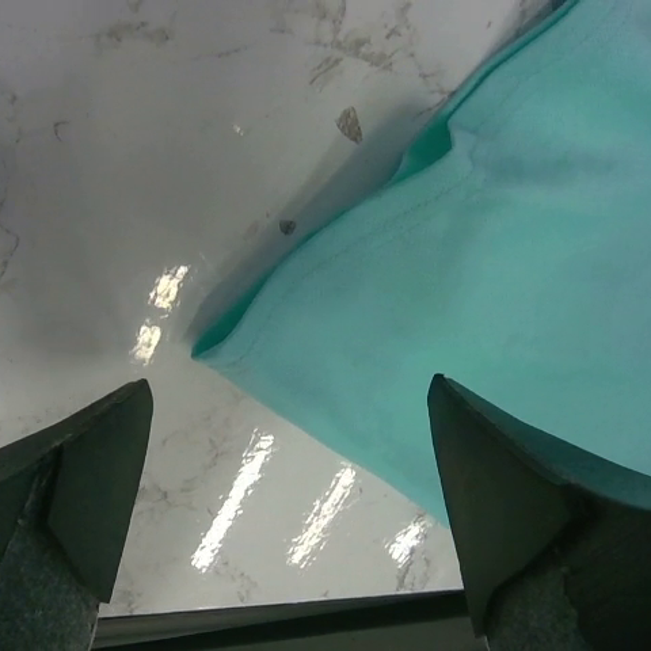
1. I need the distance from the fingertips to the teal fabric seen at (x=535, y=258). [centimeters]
The teal fabric seen at (x=535, y=258) sits 12.0 centimeters from the gripper's fingertips.
